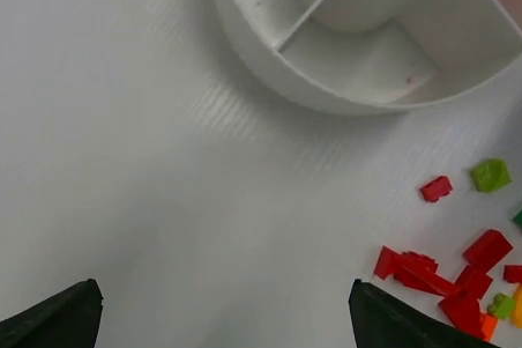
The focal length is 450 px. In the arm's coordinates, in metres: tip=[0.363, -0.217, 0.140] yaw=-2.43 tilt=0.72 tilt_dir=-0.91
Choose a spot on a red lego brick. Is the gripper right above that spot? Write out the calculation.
Red lego brick: pixel (491, 246)
Going straight down, the gripper lands at: (222, 235)
Error right in the picture ≈ 0.169 m
Error up in the picture ≈ -0.010 m
Picture right, in the arm's axes = (cos(yaw), sin(yaw)) = (cos(-2.43), sin(-2.43)) = (-0.757, -0.653)
Picture up, in the arm's axes = (-sin(yaw), cos(yaw)) = (0.653, -0.757)
Move = error right * picture right + error up * picture up = 0.169 * (-0.757, -0.653) + (-0.010) * (0.653, -0.757) = (-0.134, -0.103) m
Goal = tip + move = (0.363, -0.217) + (-0.134, -0.103) = (0.229, -0.320) m
Distance to move = sqrt((-0.134)^2 + (-0.103)^2) = 0.169 m
Lined up (within 0.02 m)? 0.169 >= 0.02, so no
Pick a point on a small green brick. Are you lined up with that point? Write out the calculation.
Small green brick: pixel (491, 175)
Going straight down, the gripper lands at: (222, 235)
Error right in the picture ≈ 0.165 m
Error up in the picture ≈ 0.036 m
Picture right, in the arm's axes = (cos(yaw), sin(yaw)) = (cos(-2.43), sin(-2.43)) = (-0.757, -0.653)
Picture up, in the arm's axes = (-sin(yaw), cos(yaw)) = (0.653, -0.757)
Move = error right * picture right + error up * picture up = 0.165 * (-0.757, -0.653) + 0.036 * (0.653, -0.757) = (-0.101, -0.135) m
Goal = tip + move = (0.363, -0.217) + (-0.101, -0.135) = (0.262, -0.352) m
Distance to move = sqrt((-0.101)^2 + (-0.135)^2) = 0.169 m
Lined up (within 0.02 m)? 0.169 >= 0.02, so no
